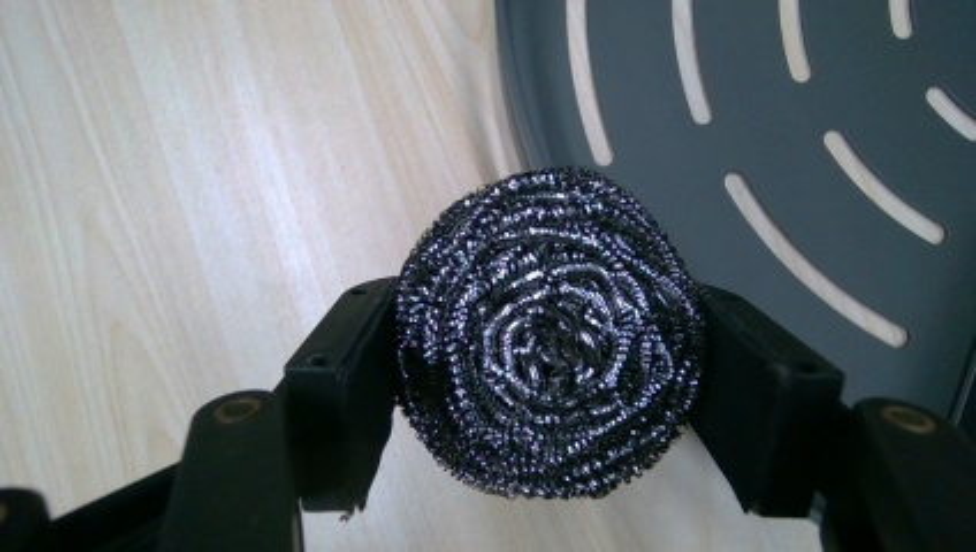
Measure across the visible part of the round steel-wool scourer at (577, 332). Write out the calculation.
Real size ≈ 4.8 cm
Opposite edges: (399, 337), (703, 329)
Size in the image = √((703 − 399)² + (337 − 329)²) = 304 px
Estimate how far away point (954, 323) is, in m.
0.180
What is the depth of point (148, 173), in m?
0.195
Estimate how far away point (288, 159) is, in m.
0.193
